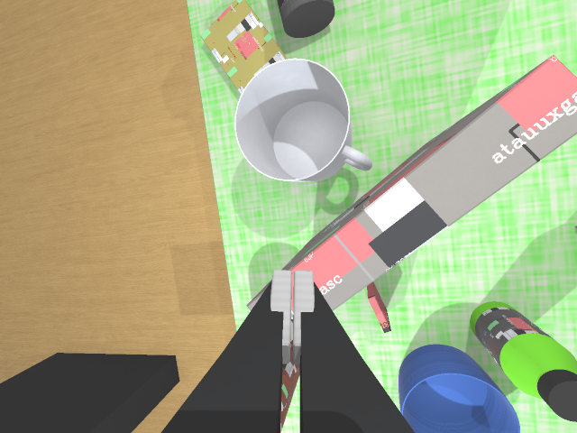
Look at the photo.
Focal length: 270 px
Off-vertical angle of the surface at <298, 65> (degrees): 0
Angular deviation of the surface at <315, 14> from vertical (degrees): 0
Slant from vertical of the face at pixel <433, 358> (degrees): 4
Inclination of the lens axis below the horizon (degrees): 74
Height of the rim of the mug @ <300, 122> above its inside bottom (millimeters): 104
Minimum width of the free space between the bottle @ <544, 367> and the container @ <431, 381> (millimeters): 18
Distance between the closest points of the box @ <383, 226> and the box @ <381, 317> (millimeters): 54
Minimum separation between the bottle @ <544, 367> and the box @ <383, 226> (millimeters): 147
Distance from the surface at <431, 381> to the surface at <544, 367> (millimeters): 139
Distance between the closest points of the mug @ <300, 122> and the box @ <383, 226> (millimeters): 16
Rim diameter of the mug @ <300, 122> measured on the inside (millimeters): 97
